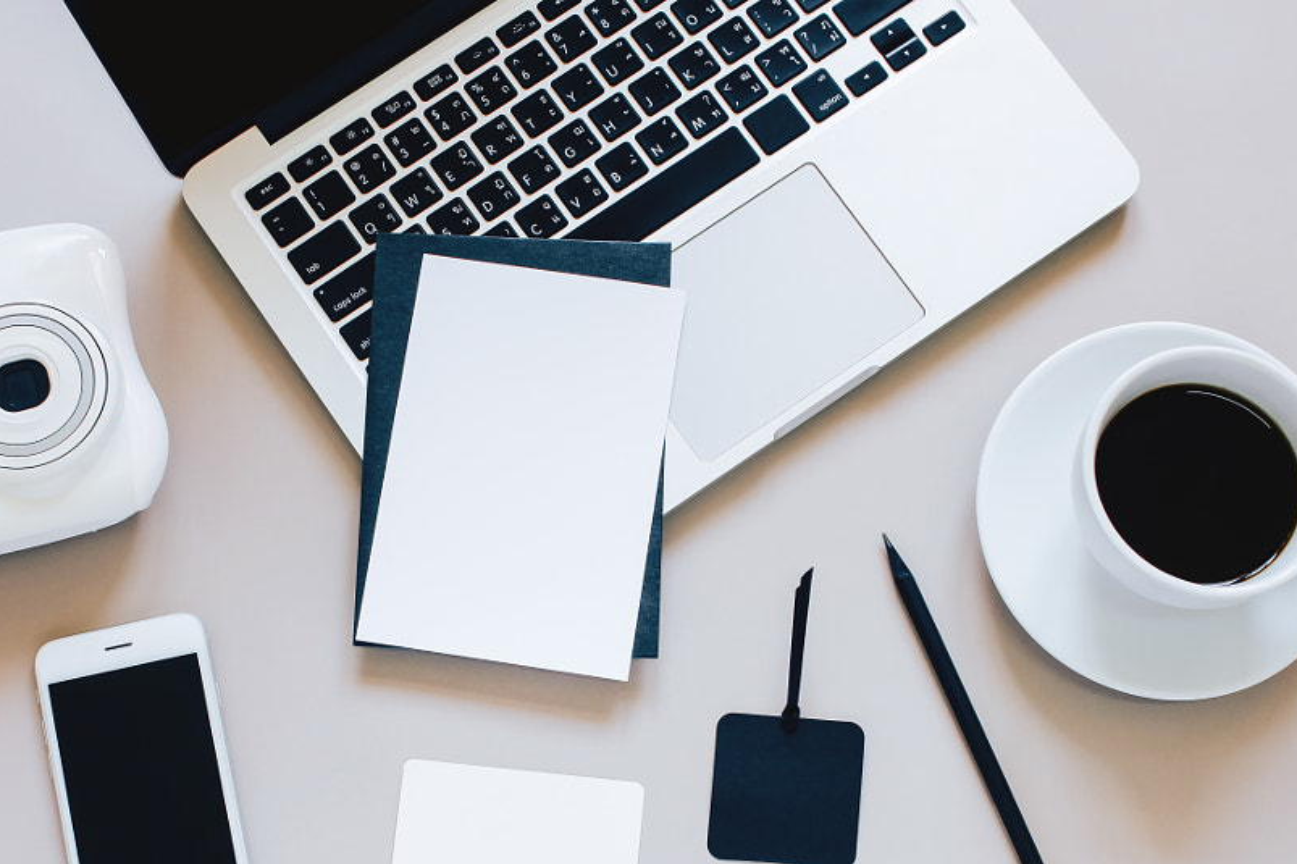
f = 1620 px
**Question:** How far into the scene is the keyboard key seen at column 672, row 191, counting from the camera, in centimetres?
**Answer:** Roughly 62.1 centimetres from the viewpoint.

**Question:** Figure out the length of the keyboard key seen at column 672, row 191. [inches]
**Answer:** 3.0 inches.

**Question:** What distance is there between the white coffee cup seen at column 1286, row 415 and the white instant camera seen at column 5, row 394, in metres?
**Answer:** Just about 0.455 metres.

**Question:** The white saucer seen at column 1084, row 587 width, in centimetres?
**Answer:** 13.6 centimetres, roughly.

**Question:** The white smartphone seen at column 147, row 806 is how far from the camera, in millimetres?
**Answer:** It's about 597 millimetres away.

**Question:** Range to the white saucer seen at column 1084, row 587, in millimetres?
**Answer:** Depth: 595 millimetres.

